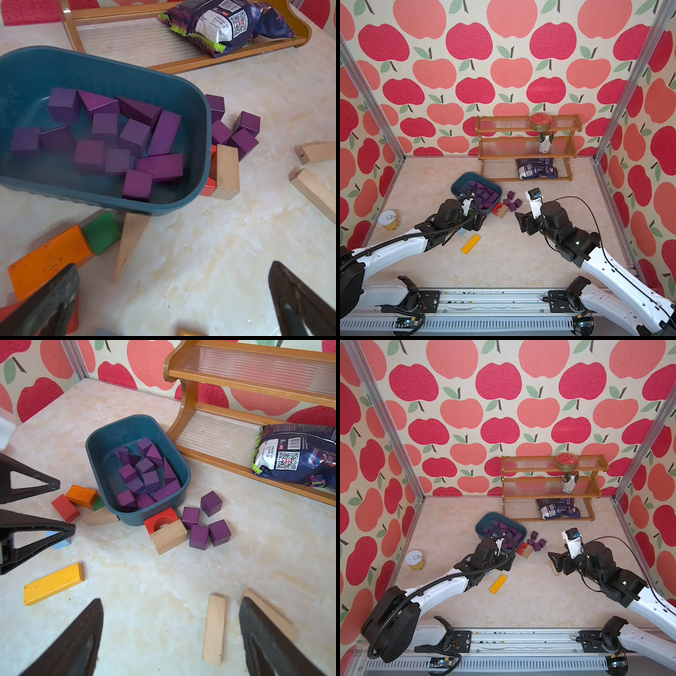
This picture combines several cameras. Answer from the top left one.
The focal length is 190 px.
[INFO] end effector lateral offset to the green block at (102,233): Left: 7.0 cm.
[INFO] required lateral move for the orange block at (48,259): Left.
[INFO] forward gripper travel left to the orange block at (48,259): 4.7 cm.
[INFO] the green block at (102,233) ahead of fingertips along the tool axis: 7.7 cm.
